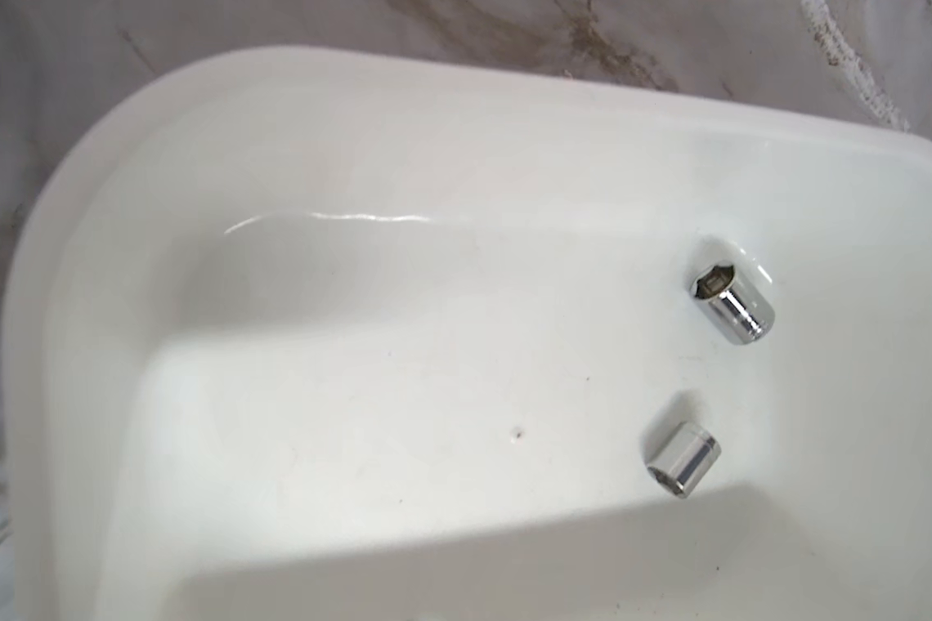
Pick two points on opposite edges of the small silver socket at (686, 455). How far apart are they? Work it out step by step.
Physical size ≈ 2.3 cm
Opposite edges: (662, 485), (706, 432)
Apparent size = sqrt((706 - 662)^2 + (485 - 432)^2) = 69 px
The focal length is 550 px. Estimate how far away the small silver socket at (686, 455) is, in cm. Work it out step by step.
Depth = focal length * physical size / apparent size = 550 * 2.3 / 69 = 18.3 cm
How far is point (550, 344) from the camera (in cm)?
18.3
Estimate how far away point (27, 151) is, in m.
0.134
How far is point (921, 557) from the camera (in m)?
0.174
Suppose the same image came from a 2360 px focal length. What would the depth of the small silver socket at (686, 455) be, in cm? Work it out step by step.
Depth = focal length * physical size / apparent size = 2360 * 2.3 / 69 = 78.7 cm
